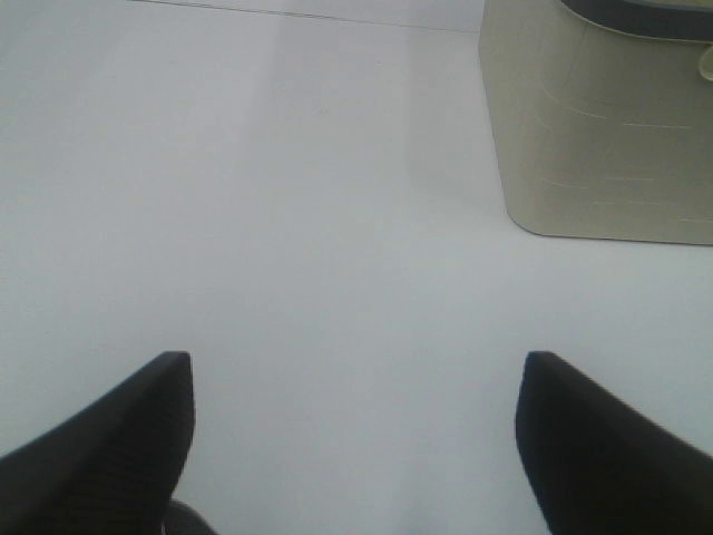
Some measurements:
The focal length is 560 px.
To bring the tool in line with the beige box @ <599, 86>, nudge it right.
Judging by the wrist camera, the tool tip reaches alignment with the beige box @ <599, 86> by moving up.
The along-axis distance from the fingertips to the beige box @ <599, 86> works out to 0.257 meters.
